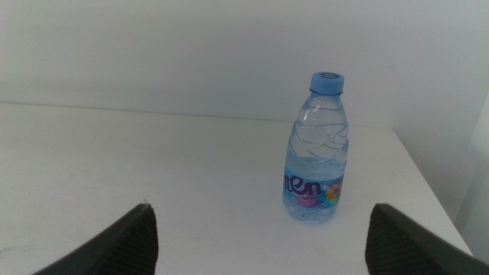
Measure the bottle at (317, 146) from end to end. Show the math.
True size ≈ 16.4 cm
Edge pixels: (307, 222), (327, 72)
Size in pixels = √((327 - 307)² + (222 - 72)²) = 151 px
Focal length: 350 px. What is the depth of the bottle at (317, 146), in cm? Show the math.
Distance = focal length × true size / size in pixels = 350 × 16.4 / 151 = 38.0 cm
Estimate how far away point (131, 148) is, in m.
0.536
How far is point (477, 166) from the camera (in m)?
0.596
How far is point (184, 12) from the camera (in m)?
0.582
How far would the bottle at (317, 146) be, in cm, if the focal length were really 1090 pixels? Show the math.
Distance = focal length × true size / size in pixels = 1090 × 16.4 / 151 = 118.4 cm
